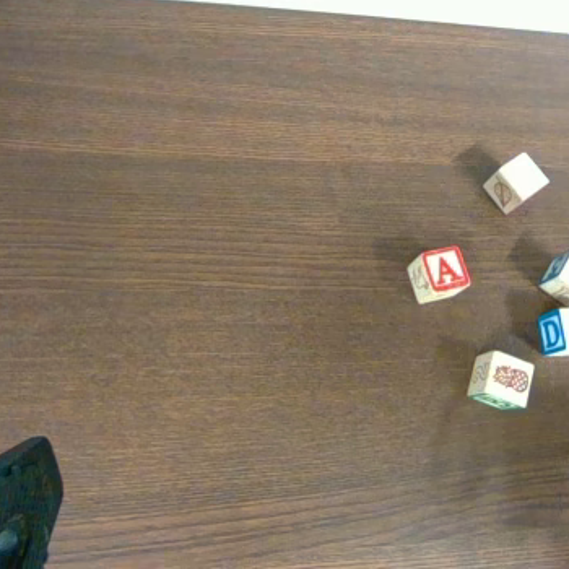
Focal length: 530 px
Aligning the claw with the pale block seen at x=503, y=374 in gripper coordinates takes 5 inches right and 6 inches down.
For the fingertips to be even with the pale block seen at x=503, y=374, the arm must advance 9 inches.
